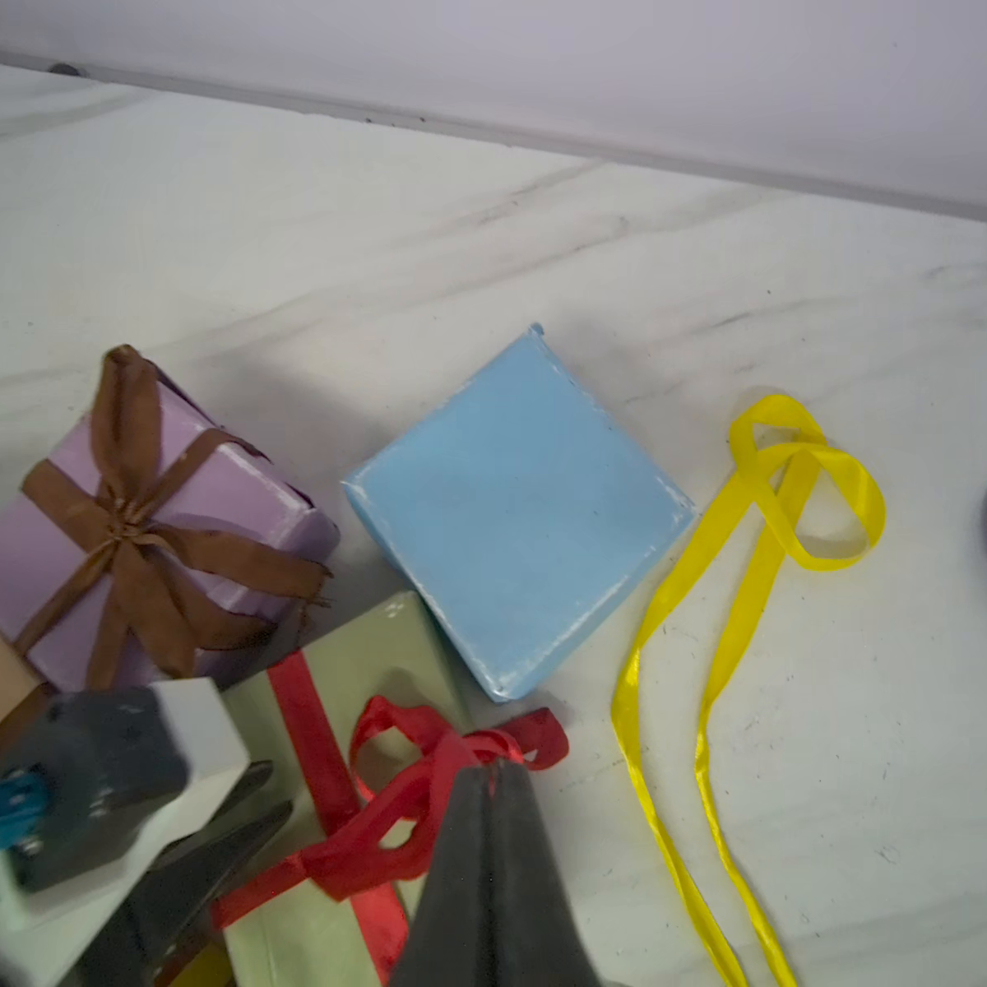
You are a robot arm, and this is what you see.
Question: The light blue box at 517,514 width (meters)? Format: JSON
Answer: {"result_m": 0.129}

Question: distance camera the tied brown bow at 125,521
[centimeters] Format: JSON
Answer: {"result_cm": 27.4}

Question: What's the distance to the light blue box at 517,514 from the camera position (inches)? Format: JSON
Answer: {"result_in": 10.9}

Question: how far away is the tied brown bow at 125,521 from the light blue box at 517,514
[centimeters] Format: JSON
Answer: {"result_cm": 19.4}

